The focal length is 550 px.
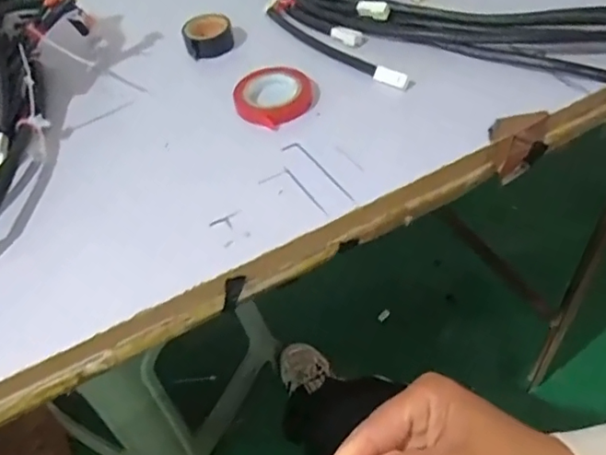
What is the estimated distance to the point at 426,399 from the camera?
268 mm

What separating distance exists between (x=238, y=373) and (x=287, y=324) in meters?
0.177

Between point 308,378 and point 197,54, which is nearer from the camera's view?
point 197,54

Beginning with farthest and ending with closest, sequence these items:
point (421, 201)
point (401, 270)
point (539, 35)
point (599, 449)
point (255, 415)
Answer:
point (401, 270), point (255, 415), point (539, 35), point (421, 201), point (599, 449)

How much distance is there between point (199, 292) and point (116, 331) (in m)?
0.050

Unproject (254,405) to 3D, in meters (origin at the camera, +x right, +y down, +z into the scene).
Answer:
(-0.094, 0.347, 1.068)

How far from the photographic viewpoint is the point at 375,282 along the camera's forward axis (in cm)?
118.6

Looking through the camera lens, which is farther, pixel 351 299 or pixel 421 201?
pixel 351 299

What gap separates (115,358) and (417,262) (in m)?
0.921

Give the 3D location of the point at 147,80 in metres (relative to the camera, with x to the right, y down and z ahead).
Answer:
(-0.130, -0.123, 0.458)

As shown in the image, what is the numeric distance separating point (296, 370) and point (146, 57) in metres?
0.701

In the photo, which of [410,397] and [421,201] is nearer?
[410,397]

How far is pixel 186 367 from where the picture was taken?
1114mm

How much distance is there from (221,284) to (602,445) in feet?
0.703

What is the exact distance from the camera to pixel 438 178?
359 millimetres

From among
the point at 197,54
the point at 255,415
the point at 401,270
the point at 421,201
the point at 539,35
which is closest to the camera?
the point at 421,201

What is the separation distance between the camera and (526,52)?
414mm

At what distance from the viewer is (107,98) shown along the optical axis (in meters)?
0.453

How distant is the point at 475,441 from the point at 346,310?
3.123 feet

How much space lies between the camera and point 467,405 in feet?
0.873

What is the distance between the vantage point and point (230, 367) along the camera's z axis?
44.52 inches

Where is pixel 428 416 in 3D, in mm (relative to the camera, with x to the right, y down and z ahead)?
(61, 92, 266)

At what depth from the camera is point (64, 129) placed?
42.0 cm
